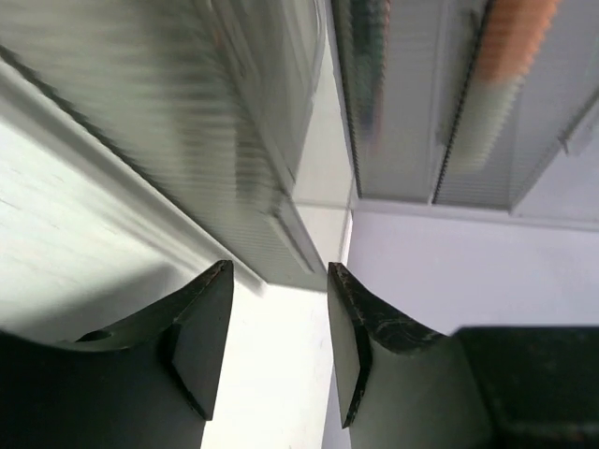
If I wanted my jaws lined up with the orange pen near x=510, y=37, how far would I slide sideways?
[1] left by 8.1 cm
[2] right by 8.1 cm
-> 2
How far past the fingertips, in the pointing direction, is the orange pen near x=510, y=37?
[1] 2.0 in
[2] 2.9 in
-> 1
